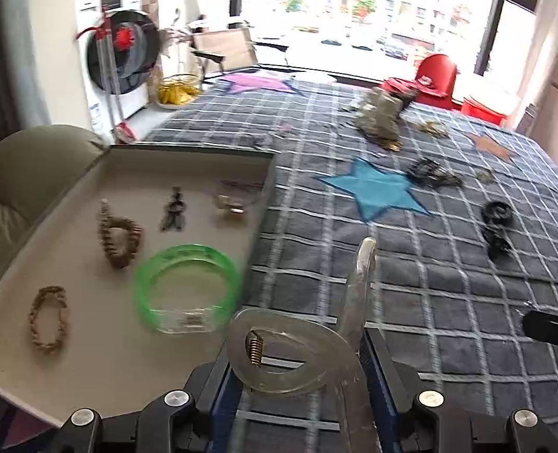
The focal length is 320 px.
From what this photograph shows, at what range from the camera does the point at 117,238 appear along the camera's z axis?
275 mm

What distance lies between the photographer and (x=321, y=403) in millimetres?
179

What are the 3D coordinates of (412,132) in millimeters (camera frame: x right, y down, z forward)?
(221, -164, 500)

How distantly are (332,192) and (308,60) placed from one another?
2.148 meters

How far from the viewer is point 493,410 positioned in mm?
165

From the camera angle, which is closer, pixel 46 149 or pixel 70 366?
pixel 70 366

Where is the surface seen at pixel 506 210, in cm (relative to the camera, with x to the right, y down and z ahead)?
(29.1, -2.7, 34.4)

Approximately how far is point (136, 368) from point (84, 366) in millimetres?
42

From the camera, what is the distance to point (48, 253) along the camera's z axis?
0.252 metres

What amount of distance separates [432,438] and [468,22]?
2.497 m

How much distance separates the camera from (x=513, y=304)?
23.7 cm

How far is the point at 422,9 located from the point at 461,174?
2.027 m

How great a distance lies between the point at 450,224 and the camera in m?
0.318

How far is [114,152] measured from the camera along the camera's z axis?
349 millimetres

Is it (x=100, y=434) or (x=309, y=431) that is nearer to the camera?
(x=100, y=434)

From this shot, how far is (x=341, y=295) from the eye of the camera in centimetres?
24.4

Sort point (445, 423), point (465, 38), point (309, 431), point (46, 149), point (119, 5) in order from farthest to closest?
point (465, 38)
point (119, 5)
point (46, 149)
point (309, 431)
point (445, 423)

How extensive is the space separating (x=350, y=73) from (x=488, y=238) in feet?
7.156

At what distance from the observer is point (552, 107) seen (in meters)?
1.468

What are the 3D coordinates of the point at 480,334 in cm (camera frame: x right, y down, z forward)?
(16.3, 8.5, 21.6)

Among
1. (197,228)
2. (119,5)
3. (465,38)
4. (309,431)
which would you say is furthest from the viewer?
(465,38)

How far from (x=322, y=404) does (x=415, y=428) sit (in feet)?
0.419

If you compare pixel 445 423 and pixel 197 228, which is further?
pixel 197 228
